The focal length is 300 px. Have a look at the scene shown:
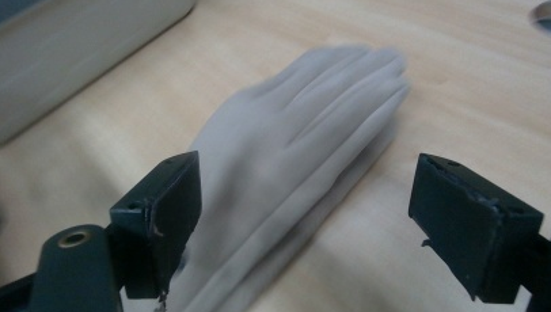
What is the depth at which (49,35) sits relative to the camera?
22.5 cm

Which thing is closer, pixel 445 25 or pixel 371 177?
pixel 371 177

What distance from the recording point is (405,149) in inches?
7.06

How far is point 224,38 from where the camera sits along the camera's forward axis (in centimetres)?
27.2

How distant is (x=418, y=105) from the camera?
0.20 meters

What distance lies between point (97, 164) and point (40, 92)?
89 mm

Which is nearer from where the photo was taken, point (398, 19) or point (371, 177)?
point (371, 177)

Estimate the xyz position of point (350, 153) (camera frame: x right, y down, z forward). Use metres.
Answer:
(0.040, -0.001, 0.158)

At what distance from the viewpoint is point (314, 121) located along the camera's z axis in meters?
0.16

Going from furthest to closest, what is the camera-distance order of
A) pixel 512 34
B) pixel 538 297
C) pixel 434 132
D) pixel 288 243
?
pixel 512 34
pixel 434 132
pixel 288 243
pixel 538 297

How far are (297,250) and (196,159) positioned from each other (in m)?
0.09

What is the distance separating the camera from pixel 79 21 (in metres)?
0.23

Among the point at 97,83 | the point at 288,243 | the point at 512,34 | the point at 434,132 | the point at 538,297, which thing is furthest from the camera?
the point at 97,83

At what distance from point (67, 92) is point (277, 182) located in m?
0.22

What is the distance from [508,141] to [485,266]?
0.452ft

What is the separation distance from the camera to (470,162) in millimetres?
168

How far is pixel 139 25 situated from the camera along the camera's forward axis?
271mm

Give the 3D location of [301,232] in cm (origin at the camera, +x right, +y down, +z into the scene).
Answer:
(1.5, 4.2, 16.3)

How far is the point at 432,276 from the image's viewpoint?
14.1cm

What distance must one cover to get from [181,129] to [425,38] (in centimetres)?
20.0

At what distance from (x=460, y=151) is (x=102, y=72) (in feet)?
0.97

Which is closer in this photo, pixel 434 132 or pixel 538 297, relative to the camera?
pixel 538 297

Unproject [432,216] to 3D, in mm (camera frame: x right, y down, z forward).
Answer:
(47, 18, 88)
